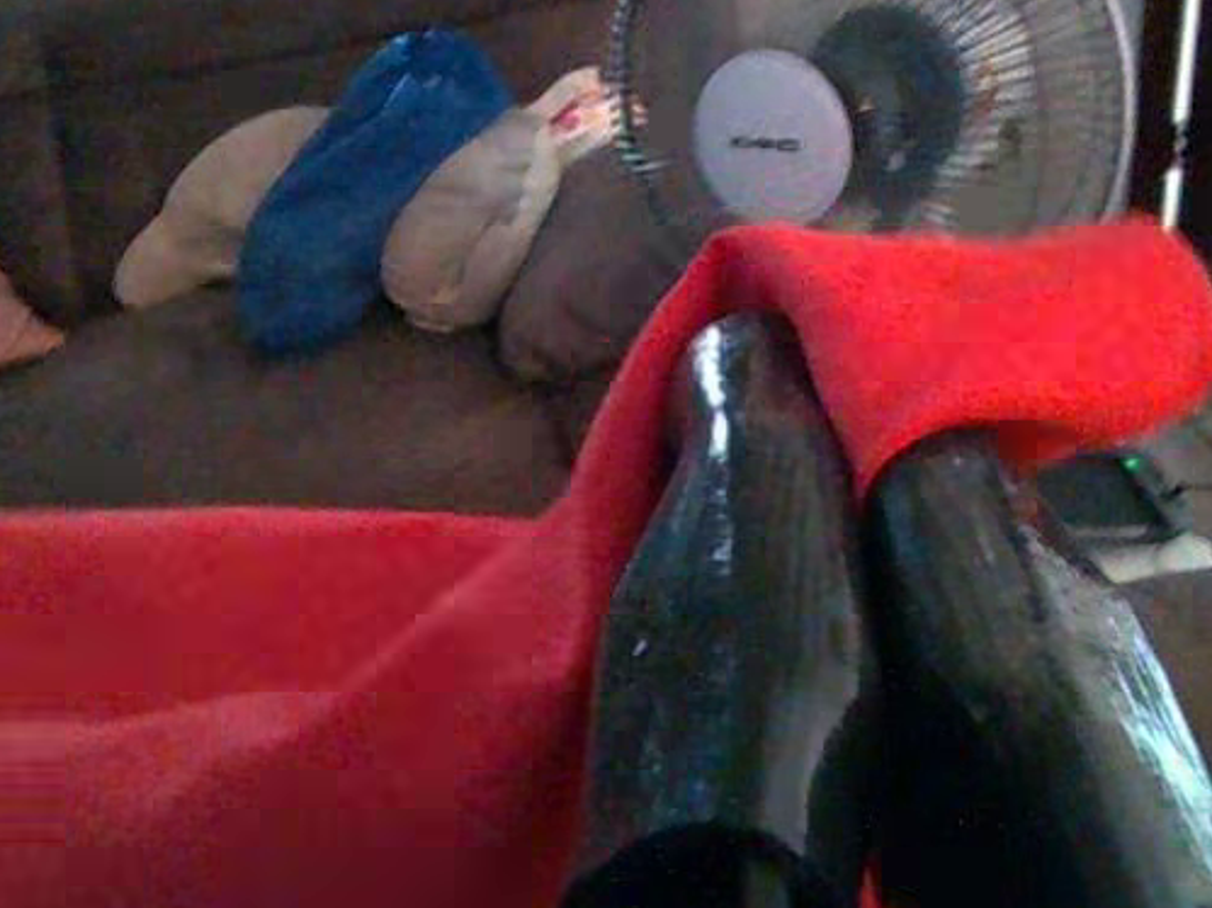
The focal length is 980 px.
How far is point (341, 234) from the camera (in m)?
1.00
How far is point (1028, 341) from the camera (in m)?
0.07
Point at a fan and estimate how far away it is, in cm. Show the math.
Pixel: (868, 32)
Opposite edges: (613, 33), (1116, 9)
Size in the image = sqrt((1116 - 613)^2 + (33 - 9)^2) = 504 px
Actual size: about 30.6 cm
Distance from the camera = focal length * actual size / size in the image = 980 * 30.6 / 504 = 59.5 cm
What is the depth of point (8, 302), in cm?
123.5
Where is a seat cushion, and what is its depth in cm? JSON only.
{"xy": [156, 409], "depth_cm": 100.2}
